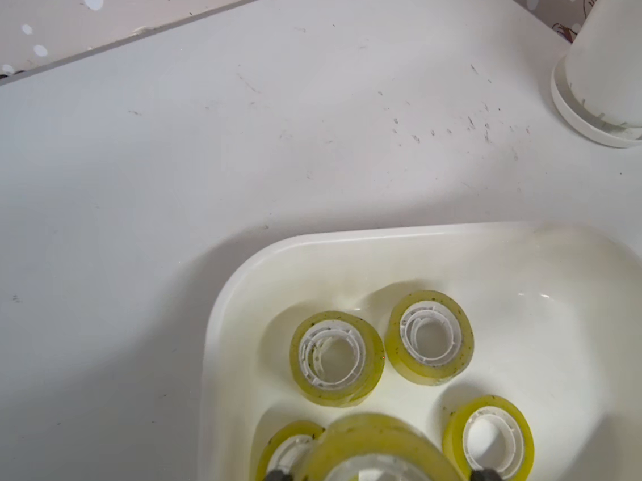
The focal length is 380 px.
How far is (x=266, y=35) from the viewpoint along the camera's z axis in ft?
1.297

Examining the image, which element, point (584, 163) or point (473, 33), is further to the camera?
point (473, 33)

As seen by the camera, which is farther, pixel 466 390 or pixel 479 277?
pixel 479 277

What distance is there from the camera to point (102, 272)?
0.268 m

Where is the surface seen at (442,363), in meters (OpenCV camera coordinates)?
(0.067, 0.063, 0.198)

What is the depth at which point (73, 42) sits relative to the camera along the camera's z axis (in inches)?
15.69

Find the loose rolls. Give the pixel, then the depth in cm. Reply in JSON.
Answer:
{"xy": [337, 357], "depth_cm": 21.0}

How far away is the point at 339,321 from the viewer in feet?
0.692

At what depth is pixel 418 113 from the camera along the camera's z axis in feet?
1.146

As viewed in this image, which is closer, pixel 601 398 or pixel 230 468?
pixel 230 468

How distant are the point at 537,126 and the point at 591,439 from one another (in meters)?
0.262

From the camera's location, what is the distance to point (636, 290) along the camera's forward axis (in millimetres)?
198

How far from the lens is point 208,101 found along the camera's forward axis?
34.7cm

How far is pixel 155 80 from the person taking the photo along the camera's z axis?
1.175ft

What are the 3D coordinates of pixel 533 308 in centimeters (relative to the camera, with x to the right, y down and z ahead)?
(15.2, 4.6, 25.0)

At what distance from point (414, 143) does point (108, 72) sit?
261 mm

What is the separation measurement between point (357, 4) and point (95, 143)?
289 millimetres

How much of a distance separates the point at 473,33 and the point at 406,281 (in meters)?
0.316
